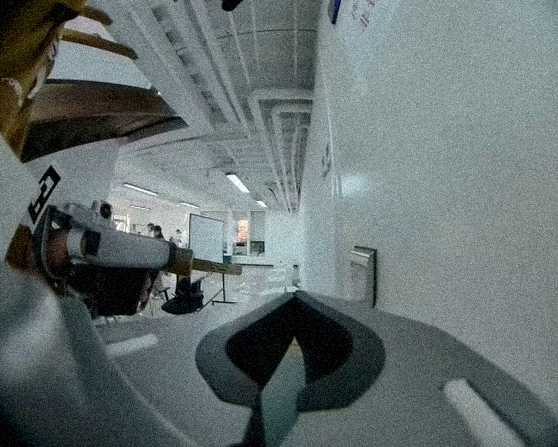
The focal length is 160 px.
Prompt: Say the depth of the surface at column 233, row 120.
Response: 4.6 ft

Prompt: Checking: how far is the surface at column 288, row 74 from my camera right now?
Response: 3.4 ft

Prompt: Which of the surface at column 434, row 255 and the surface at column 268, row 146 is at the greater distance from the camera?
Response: the surface at column 268, row 146

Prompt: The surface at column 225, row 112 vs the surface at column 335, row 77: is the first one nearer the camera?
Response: no

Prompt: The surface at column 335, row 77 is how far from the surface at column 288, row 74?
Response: 3.8 ft

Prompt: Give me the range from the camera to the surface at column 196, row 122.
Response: 4.7 ft

